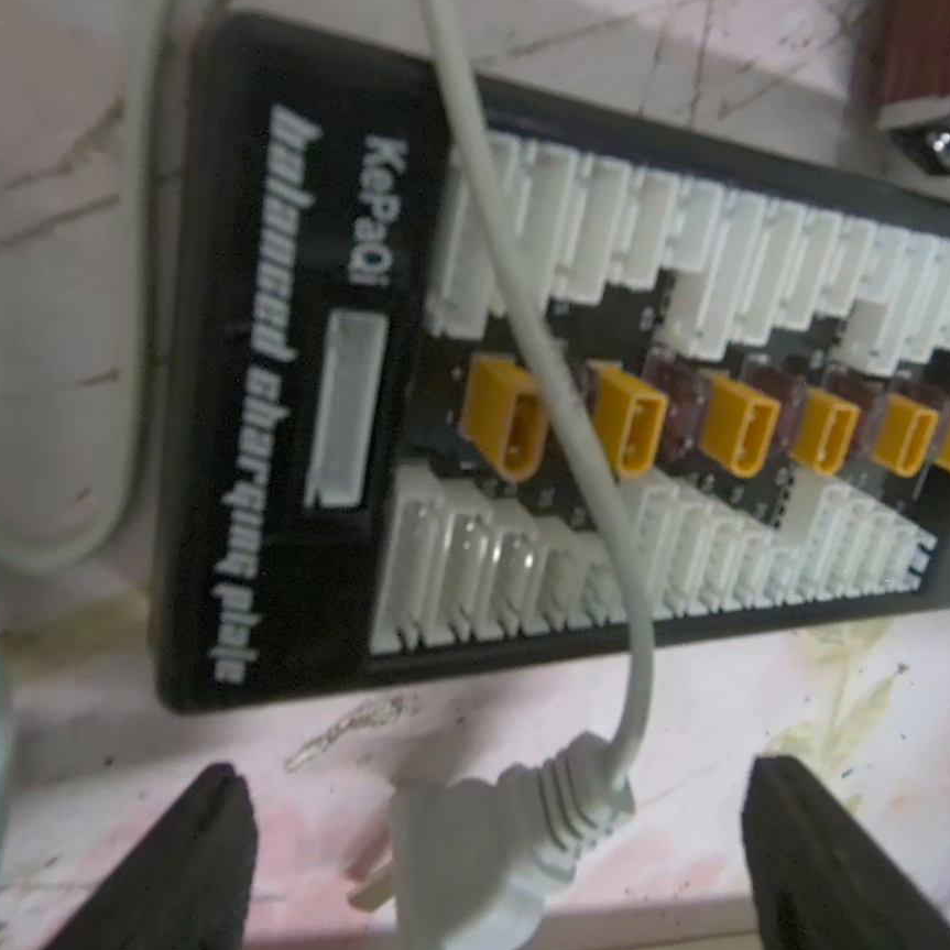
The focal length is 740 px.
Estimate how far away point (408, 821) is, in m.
0.118
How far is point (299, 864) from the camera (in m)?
0.119
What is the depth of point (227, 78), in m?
0.063
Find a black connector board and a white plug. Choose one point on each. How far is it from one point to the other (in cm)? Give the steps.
Black connector board: pixel (834, 324), depth ≈ 10.9 cm
White plug: pixel (489, 847), depth ≈ 10.7 cm
Gap in the image plane ≈ 8.7 cm
Depth gap = 10.9 - 10.7 = 0.2 cm
Distance = sqrt(gap in the image plane^2 + depth gap^2) = sqrt(8.7^2 + 0.2^2) = 8.7 cm
